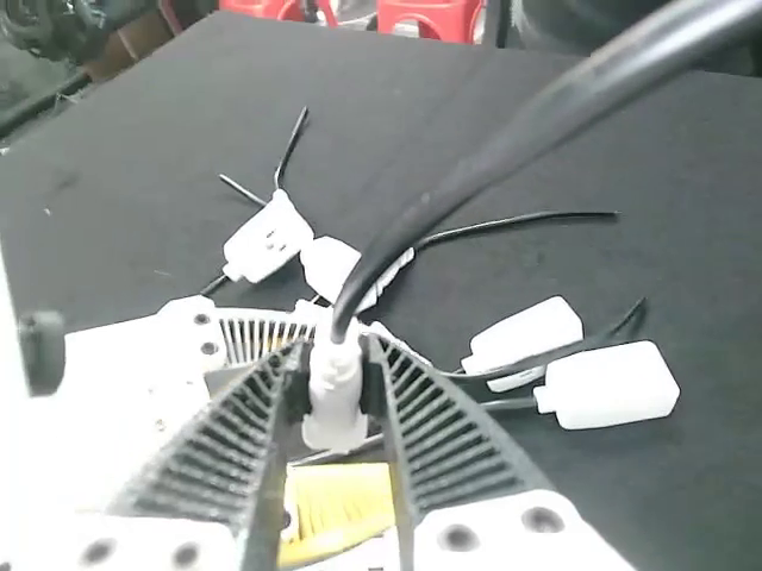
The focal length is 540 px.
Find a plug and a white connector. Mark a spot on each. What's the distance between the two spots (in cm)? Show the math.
Plug: pixel (623, 383), depth: about 24.1 cm
White connector: pixel (335, 427), depth: about 12.6 cm
Gap in the image plane: about 12.0 cm
Depth gap = 24.1 - 12.6 = 11.5 cm
Total distance = sqrt(gap in the image plane^2 + depth gap^2) = sqrt(12.0^2 + 11.5^2) = 16.6 cm
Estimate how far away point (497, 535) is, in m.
0.07
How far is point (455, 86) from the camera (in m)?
0.47
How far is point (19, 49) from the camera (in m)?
1.73
